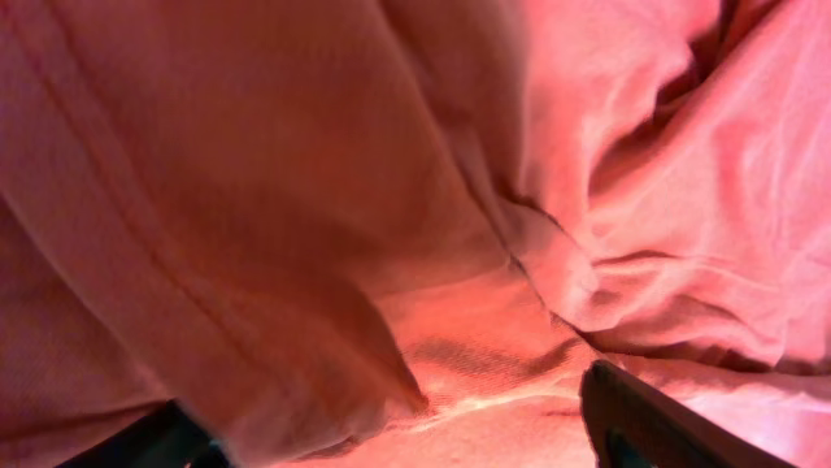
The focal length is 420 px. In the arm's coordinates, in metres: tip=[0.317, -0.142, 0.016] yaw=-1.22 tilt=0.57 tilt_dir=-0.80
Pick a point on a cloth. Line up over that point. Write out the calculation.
Cloth: at (394, 203)
Spot straight below the gripper: (368, 337)
Offset right in the picture ≈ 0.009 m
Offset up in the picture ≈ 0.036 m
Picture right, in the arm's axes = (cos(yaw), sin(yaw)) = (cos(-1.22), sin(-1.22)) = (0.344, -0.939)
Picture up, in the arm's axes = (-sin(yaw), cos(yaw)) = (0.939, 0.344)
Move = offset right × picture right + offset up × picture up = 0.009 × (0.344, -0.939) + 0.036 × (0.939, 0.344) = (0.037, 0.004) m
Target = tip + move = (0.317, -0.142) + (0.037, 0.004) = (0.354, -0.138) m
Distance to move = √(0.037² + 0.004²) = 0.037 m
Lined up before the move (within 0.02 m)? 0.037 ≥ 0.02, so no
